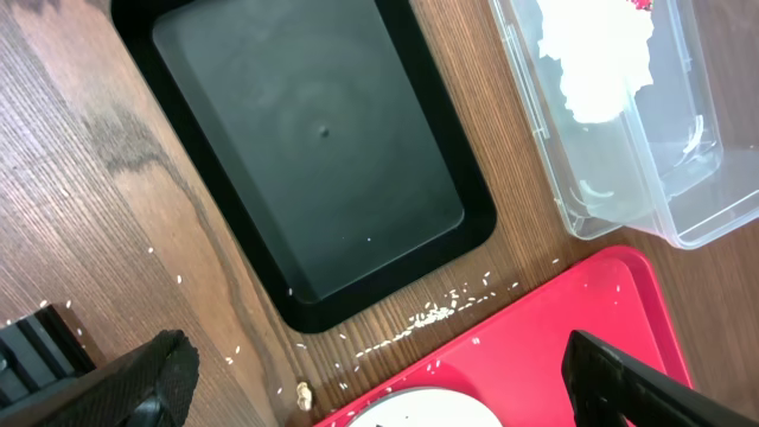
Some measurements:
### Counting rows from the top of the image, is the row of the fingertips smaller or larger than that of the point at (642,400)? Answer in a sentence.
The row number is smaller for the fingertips.

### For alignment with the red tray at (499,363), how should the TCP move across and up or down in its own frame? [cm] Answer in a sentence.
The alignment correction needed for the red tray at (499,363) in the gripper's frame is 11.7 cm to the right and 22.4 cm down.

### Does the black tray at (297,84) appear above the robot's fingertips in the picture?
Yes.

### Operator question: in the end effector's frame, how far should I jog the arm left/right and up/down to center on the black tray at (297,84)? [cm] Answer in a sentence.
The alignment correction needed for the black tray at (297,84) in the tool frame is 6.5 cm to the left and 3.1 cm up.

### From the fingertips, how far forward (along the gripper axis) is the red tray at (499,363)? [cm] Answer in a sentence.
The fingertips would come level with the red tray at (499,363) after a forward move of 20.2 cm.

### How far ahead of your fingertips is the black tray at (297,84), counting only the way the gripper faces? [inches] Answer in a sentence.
The axial distance from the jaws to the black tray at (297,84) is 9.7 in.

